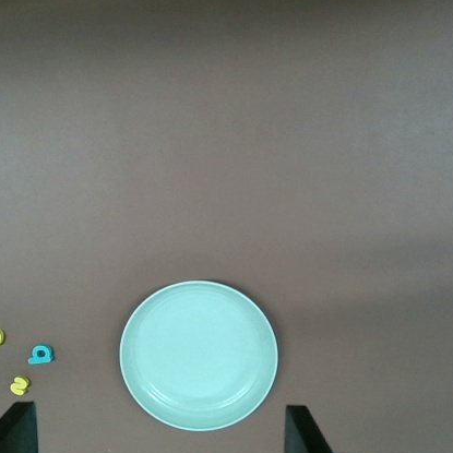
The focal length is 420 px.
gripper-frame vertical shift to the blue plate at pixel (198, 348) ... down by 98 mm
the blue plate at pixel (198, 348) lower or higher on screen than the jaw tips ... higher
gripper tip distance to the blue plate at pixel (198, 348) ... 387 mm
